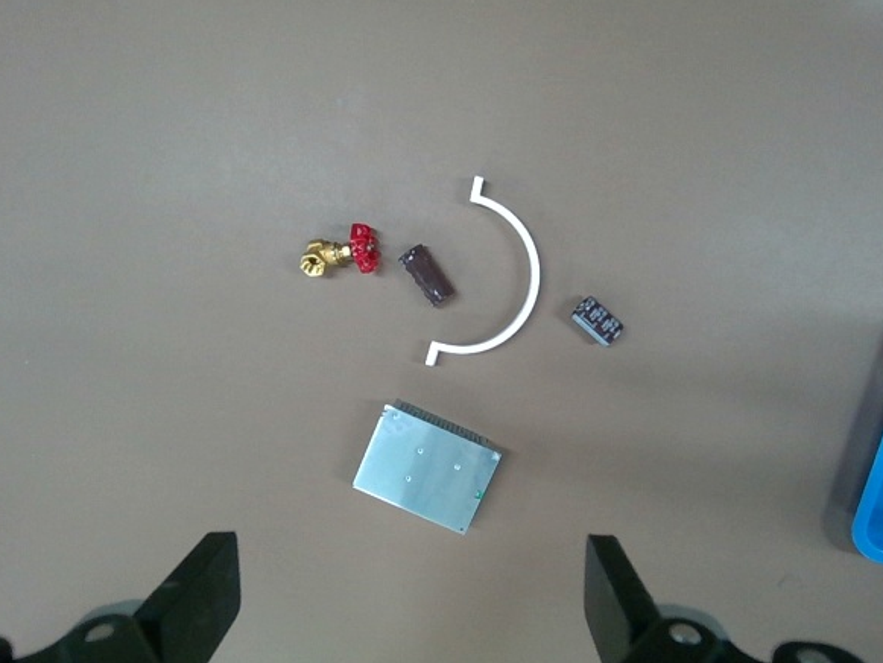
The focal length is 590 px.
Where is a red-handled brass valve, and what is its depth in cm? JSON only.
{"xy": [319, 254], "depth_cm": 59.9}
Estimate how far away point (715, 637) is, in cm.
10.4
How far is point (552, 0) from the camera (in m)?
0.578
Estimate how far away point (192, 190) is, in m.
0.629
